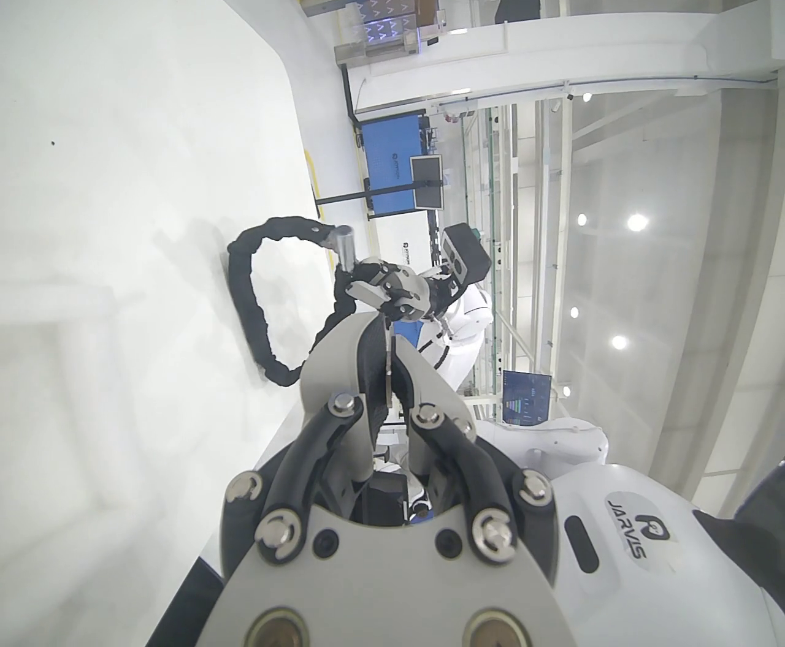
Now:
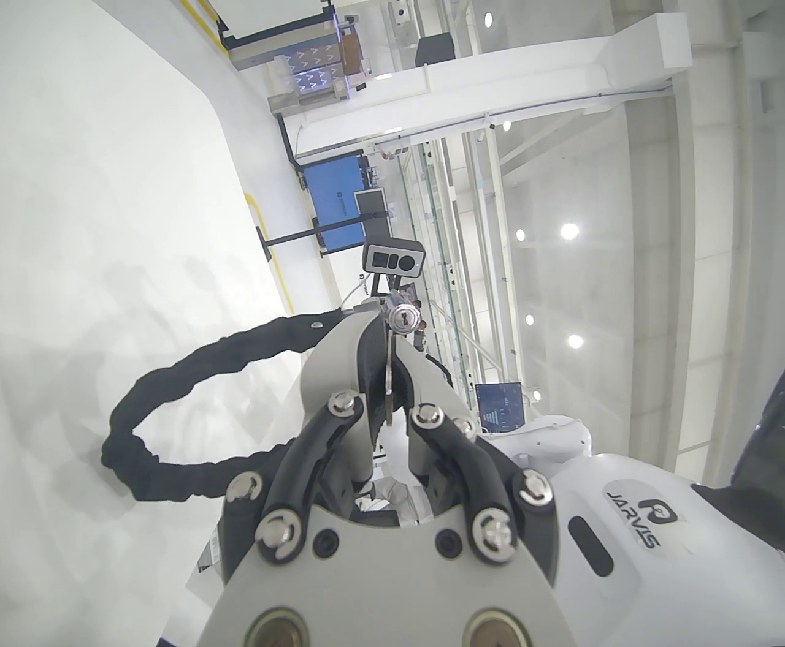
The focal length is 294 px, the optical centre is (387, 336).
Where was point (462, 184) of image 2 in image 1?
[526, 156]
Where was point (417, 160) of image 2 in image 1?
[482, 125]
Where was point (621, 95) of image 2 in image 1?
[719, 81]
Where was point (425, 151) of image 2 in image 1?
[493, 115]
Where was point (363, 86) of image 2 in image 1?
[435, 40]
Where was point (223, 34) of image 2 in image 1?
out of view
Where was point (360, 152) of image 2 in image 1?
[423, 112]
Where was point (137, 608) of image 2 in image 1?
[193, 520]
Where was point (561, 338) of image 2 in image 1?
[605, 337]
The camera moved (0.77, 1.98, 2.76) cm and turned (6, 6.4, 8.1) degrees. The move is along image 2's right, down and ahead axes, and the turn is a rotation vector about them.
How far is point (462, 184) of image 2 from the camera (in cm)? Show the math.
In image 1: (526, 156)
Lens distortion: small
Corrected for the turn = (526, 156) rotated by (-6, -6.4, -8.1) degrees = (460, 188)
Parallax in y = 188 - 184 = 4 px, too small to triangulate
Depth ~ 518.2 cm
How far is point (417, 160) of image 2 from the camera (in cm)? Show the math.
In image 1: (482, 125)
Lens distortion: too large to triangulate
Depth ~ 507.2 cm
